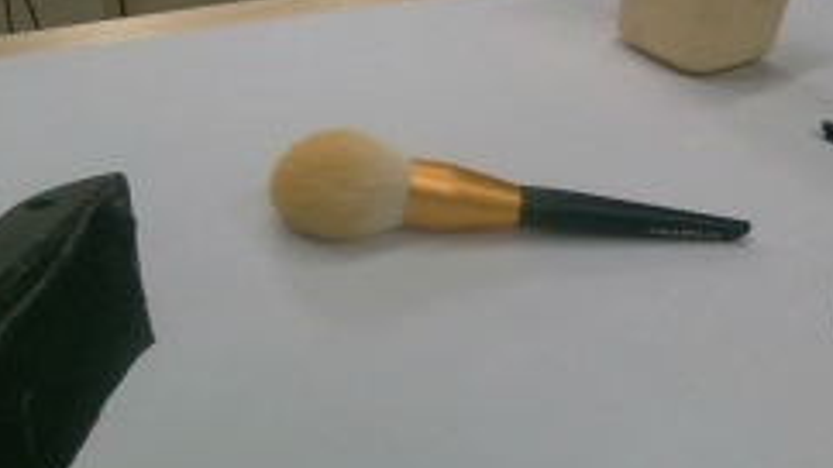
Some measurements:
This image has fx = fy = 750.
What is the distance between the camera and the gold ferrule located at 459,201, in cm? about 29 centimeters
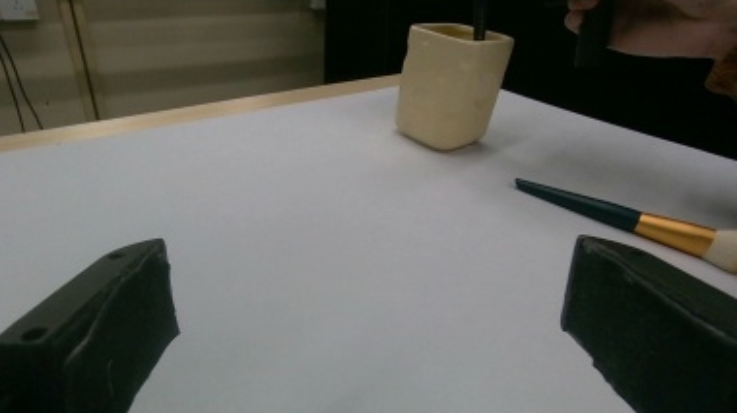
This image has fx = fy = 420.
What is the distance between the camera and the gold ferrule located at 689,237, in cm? about 31 centimeters
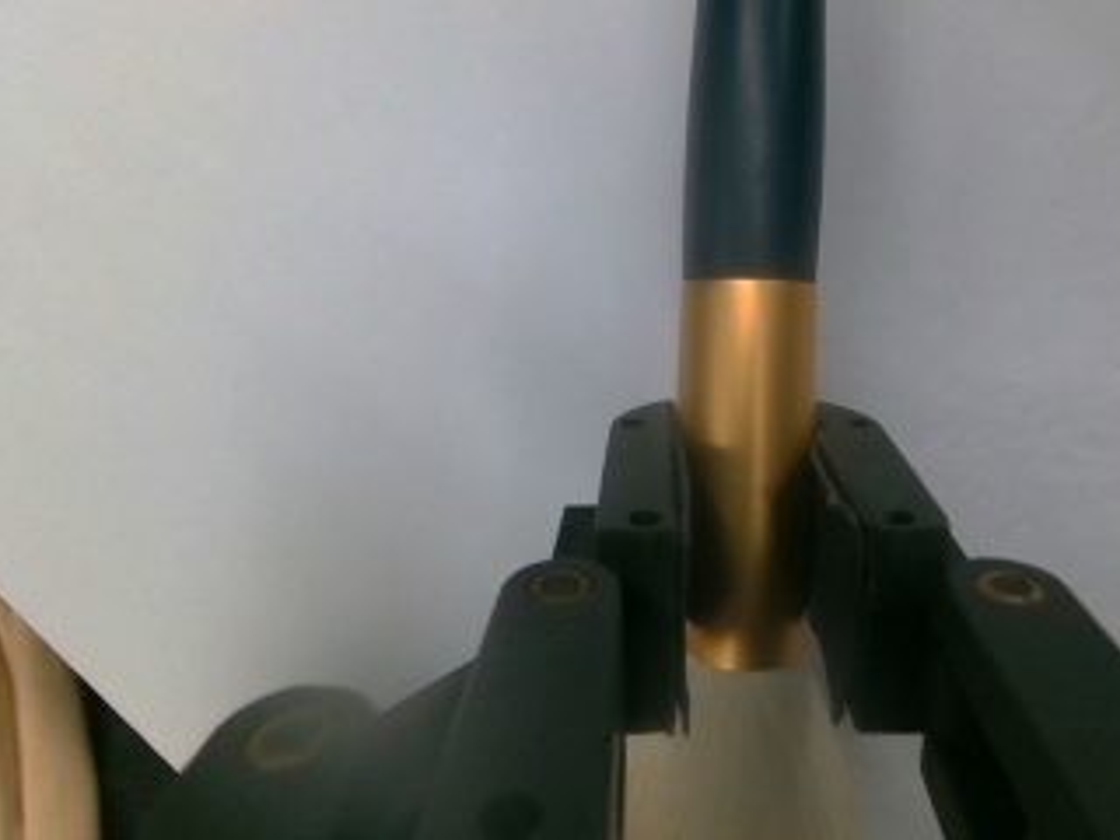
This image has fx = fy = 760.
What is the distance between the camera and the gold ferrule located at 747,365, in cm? about 8 centimeters
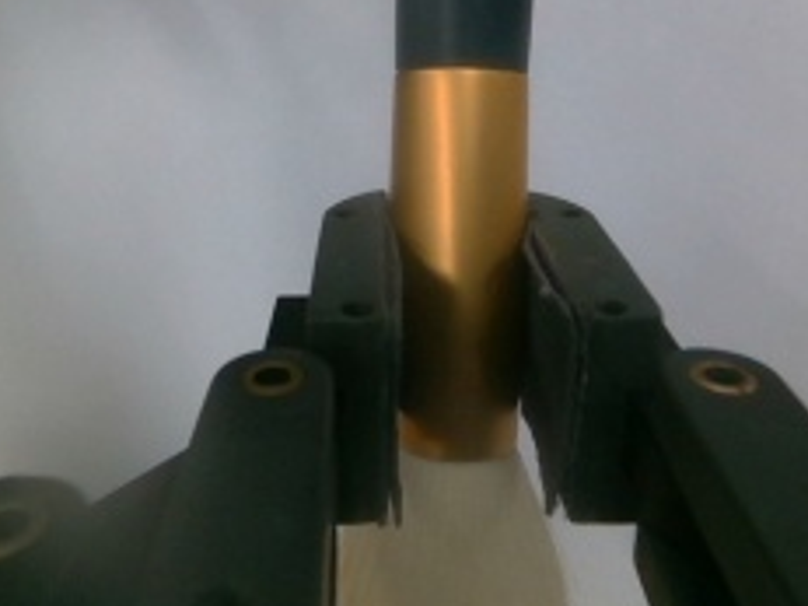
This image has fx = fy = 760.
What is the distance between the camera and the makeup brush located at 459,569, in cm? about 15 centimeters
